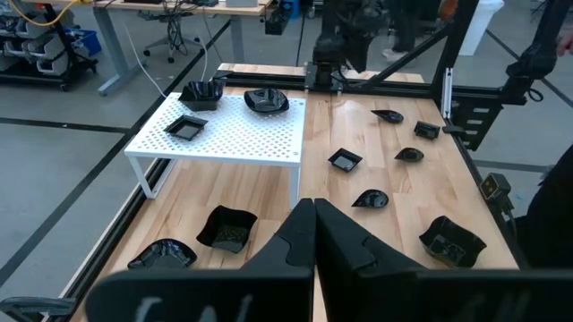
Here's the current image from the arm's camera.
What's the forward offset of the glossy black dish near (x=224, y=235) from the fingertips along the tool axis? Roughly is fine. about 0.35 m
In the wrist cam view, is the glossy black dish near (x=224, y=235) up or down from where the gripper points, and by how much? Roughly is fine. down: 0.25 m
how far left or right do the fingers have to go to be in line with the glossy black dish near (x=224, y=235)
Roughly is fine. left: 0.13 m
